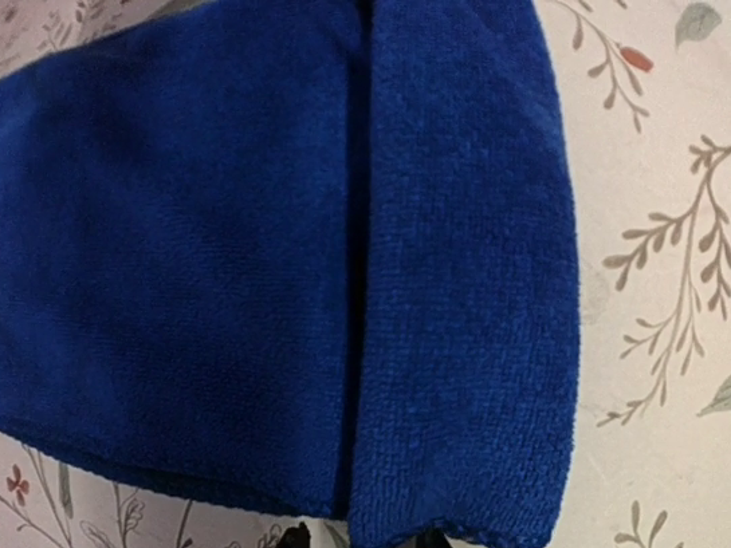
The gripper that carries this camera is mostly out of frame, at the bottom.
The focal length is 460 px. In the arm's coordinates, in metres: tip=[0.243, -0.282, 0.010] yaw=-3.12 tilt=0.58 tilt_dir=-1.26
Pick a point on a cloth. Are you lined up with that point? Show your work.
Cloth: pixel (280, 291)
Where the gripper would land: (363, 546)
Gap right in the image ≈ -0.018 m
Gap up in the image ≈ 0.057 m
Image right, in the arm's axes = (cos(yaw), sin(yaw)) = (cos(-3.12), sin(-3.12)) = (-1.000, -0.022)
Image up, in the arm's axes = (-sin(yaw), cos(yaw)) = (0.022, -1.000)
Move = gap right × image right + gap up × image up = -0.018 × (-1.000, -0.022) + 0.057 × (0.022, -1.000) = (0.019, -0.057) m
Goal = tip + move = (0.243, -0.282) + (0.019, -0.057) = (0.262, -0.339) m
Distance to move = √(0.019² + (-0.057)²) = 0.060 m
Lined up (within 0.02 m)? 0.060 ≥ 0.02, so no
